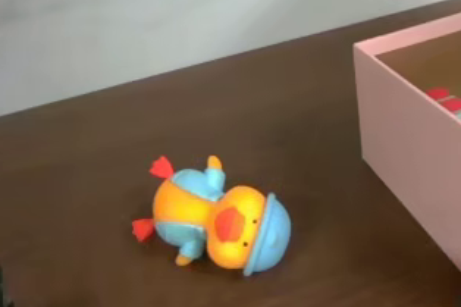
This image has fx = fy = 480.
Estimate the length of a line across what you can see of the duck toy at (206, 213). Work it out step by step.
True size ≈ 9.6 cm
Endpoints: (154, 196), (288, 241)
Size in pixels = sqrt((288 - 154)^2 + (241 - 196)^2) = 141 px
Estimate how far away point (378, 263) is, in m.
0.30
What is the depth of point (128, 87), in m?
0.60
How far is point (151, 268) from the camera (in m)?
0.33
